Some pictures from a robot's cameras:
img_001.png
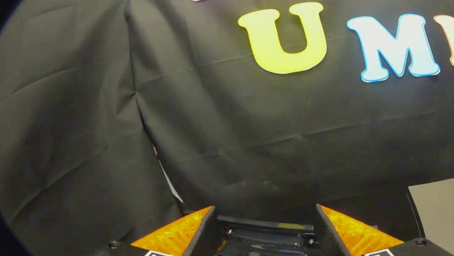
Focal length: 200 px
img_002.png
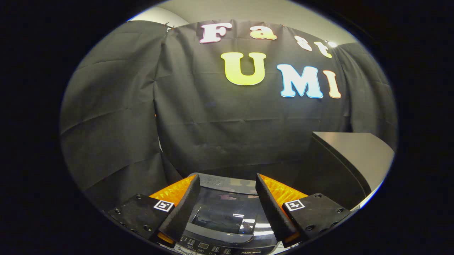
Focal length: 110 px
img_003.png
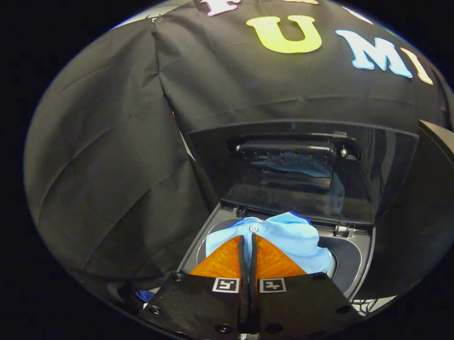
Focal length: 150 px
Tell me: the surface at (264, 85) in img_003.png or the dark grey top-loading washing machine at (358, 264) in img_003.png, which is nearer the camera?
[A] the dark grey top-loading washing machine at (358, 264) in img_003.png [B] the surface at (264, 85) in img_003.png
[A] the dark grey top-loading washing machine at (358, 264) in img_003.png
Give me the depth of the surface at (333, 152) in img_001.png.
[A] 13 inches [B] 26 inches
[B] 26 inches
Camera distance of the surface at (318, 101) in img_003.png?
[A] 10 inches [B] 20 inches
[B] 20 inches
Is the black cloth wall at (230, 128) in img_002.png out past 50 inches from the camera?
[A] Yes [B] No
[B] No
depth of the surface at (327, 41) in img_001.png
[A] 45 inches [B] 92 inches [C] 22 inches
[C] 22 inches
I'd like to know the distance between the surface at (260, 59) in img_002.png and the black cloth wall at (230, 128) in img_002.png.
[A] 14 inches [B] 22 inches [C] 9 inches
[B] 22 inches
